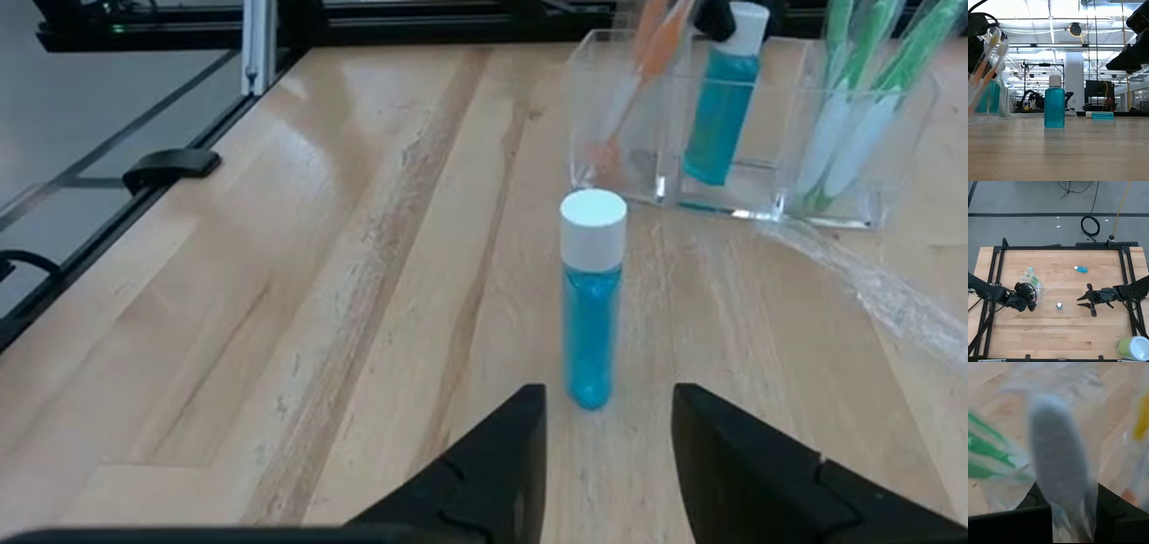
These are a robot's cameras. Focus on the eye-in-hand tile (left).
Q: If the jaws kept going straight ahead, would they pass within 1.1 inches of the upright blue tube @ (589, 303)?
Options: No | Yes
A: Yes
Q: Forward gap along the gripper's pointing direction between gripper tips and the upright blue tube @ (589, 303)?
Options: 10.9 inches | 18.3 inches | 3.9 inches | 6.5 inches
A: 3.9 inches
